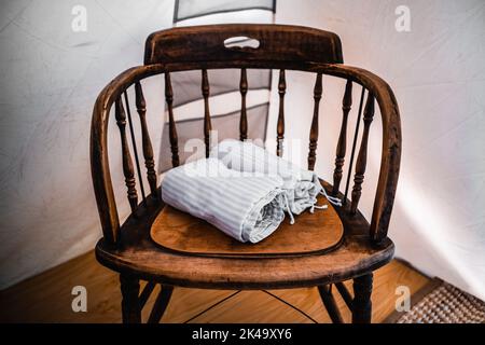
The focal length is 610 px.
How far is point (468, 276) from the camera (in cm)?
144.8
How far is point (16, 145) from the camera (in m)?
1.346
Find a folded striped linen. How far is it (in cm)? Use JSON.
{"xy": [274, 165], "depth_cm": 115.4}
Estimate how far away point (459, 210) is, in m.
1.410
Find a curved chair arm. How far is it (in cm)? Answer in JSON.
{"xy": [387, 145], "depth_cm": 96.3}
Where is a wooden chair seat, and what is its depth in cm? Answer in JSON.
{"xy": [243, 268], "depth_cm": 97.4}
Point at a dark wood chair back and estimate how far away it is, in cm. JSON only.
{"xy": [244, 58], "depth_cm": 124.9}
